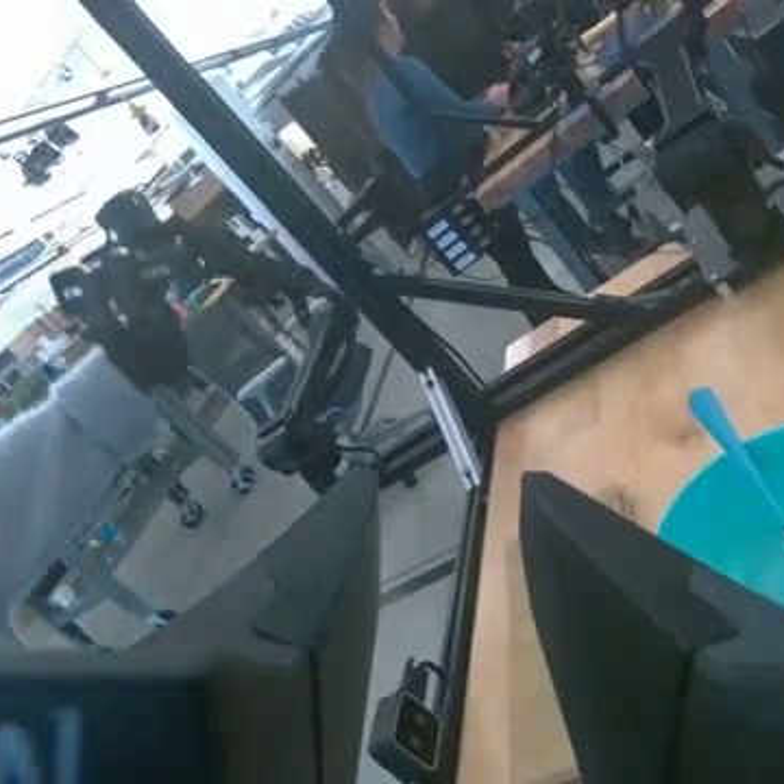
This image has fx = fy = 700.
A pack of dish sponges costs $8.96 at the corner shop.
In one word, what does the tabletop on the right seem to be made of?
Wood
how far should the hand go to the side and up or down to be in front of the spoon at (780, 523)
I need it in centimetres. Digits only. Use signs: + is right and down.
[+22.8, +17.0]
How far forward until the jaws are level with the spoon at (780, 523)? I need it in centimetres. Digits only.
27.9
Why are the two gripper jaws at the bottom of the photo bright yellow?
The gripper jaws aren't yellow; they are black or very dark grey.
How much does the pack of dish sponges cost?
$8.96
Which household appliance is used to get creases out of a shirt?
An iron
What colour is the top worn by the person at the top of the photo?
The person's top is blue.
